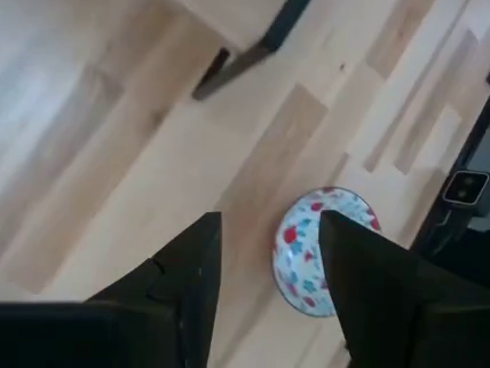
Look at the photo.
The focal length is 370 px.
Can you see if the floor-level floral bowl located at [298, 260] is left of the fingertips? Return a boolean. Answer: false
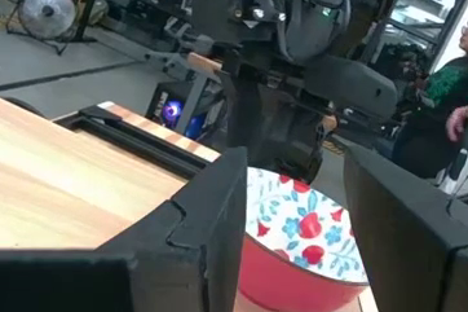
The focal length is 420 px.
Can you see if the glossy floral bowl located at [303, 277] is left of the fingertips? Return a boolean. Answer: false
